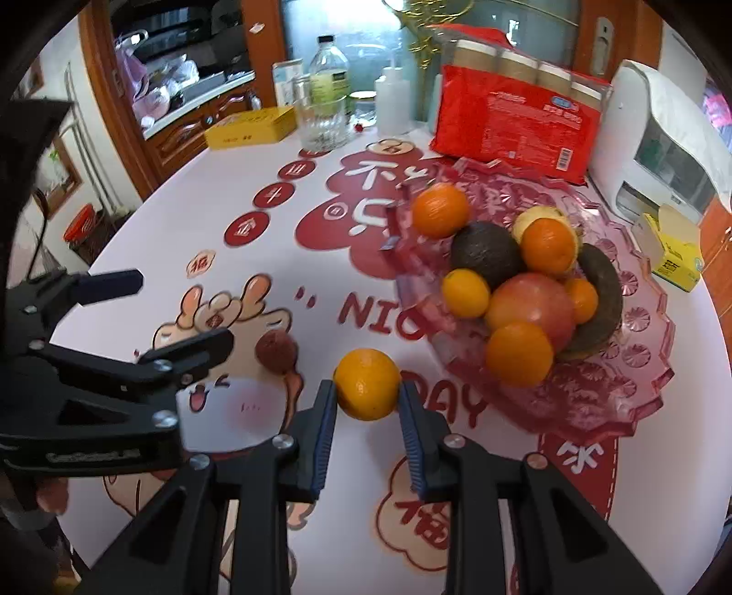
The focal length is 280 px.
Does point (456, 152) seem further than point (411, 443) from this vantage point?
Yes

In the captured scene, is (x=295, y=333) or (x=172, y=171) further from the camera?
(x=172, y=171)

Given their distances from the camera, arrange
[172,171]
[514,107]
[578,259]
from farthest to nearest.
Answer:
[172,171]
[514,107]
[578,259]

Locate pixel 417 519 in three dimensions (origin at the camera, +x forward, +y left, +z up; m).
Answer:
(0.145, -0.033, -0.134)

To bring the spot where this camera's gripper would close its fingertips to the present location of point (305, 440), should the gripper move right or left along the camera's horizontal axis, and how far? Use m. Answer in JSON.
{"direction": "left", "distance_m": 0.021}

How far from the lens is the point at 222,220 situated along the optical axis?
0.308 meters

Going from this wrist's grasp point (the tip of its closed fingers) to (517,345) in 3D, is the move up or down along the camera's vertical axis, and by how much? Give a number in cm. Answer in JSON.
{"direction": "up", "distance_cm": 2.0}

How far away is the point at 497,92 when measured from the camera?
0.853 feet

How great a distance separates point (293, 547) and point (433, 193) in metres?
0.263

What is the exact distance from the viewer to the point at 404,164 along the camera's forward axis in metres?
0.360

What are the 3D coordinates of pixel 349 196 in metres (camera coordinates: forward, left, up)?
(0.318, 0.021, 0.144)

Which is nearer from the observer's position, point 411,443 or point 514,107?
point 411,443

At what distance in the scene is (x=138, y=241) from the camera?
1.012 ft

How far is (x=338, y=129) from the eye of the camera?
1.226 ft

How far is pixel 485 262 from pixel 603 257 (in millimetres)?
150

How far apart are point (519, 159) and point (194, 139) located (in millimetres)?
1485

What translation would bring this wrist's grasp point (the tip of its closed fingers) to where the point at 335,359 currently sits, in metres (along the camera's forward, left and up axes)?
(0.080, 0.025, 0.003)

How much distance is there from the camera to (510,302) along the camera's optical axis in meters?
0.168

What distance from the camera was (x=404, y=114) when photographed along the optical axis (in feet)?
1.304

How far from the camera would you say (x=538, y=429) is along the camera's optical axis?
0.361 ft

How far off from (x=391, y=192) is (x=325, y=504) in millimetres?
329

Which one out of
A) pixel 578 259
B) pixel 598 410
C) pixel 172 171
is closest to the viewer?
pixel 598 410

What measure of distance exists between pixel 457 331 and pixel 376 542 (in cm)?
14.9

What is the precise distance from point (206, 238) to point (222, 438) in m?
0.237

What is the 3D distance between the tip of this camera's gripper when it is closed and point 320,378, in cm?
8.1

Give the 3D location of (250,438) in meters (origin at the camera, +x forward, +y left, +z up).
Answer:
(0.176, 0.085, -0.089)

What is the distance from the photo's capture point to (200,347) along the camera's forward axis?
0.346 ft
